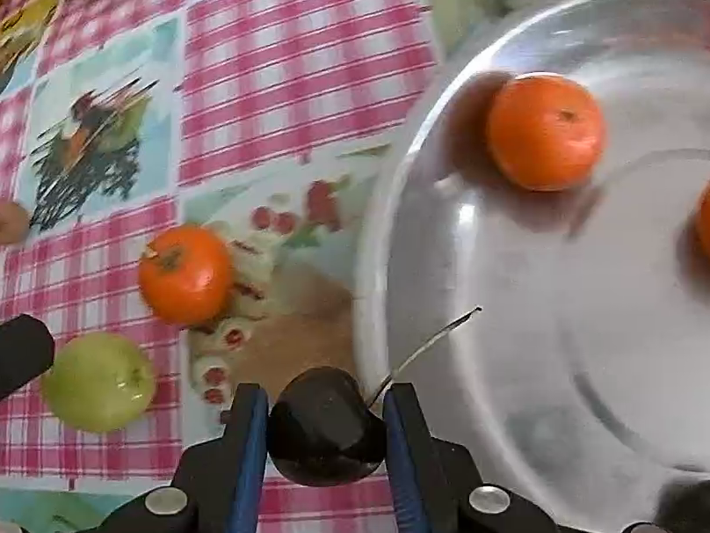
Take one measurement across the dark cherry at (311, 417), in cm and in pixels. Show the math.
Actual size ≈ 2.7 cm
Edge pixels: (289, 381), (352, 482)
Size in the image = sqrt((352 - 289)^2 + (482 - 381)^2) = 119 px
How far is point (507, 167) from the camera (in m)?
0.167
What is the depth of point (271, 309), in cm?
20.0
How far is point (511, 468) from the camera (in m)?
0.150
